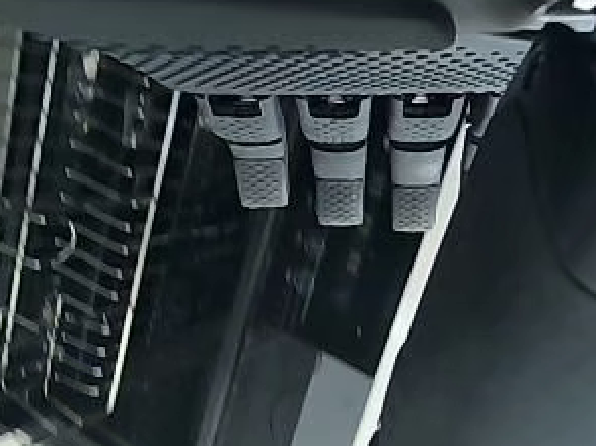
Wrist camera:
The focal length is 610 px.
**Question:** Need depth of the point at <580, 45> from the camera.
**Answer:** 2.3 in

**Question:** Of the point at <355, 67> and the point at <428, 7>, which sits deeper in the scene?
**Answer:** the point at <355, 67>

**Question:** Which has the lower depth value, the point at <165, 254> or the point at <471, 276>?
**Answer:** the point at <471, 276>

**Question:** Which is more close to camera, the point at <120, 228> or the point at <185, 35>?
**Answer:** the point at <185, 35>

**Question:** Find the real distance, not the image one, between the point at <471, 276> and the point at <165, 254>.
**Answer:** 16.5 in

